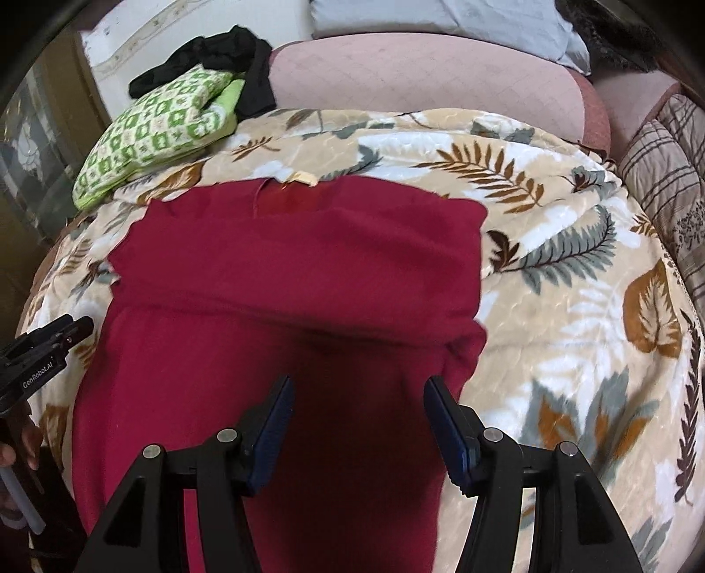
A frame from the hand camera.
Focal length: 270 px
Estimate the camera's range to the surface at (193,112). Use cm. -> 32.7 centimeters
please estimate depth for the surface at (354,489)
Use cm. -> 12.8 centimeters
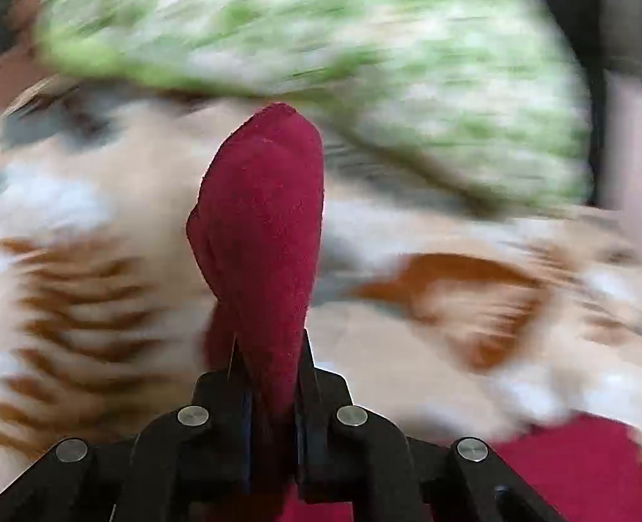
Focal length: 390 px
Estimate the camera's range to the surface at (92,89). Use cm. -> 27.8 centimeters
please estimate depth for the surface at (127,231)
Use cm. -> 22.3 centimeters
